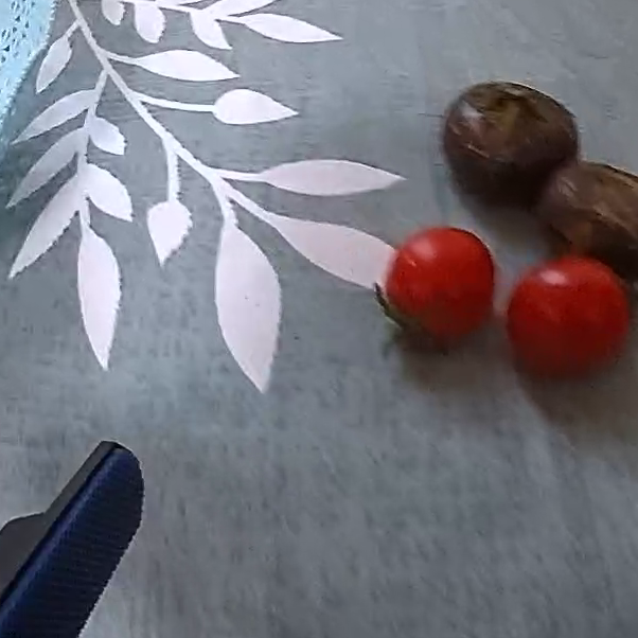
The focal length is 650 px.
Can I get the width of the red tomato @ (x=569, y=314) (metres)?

0.029m.

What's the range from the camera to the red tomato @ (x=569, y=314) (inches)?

5.6in.

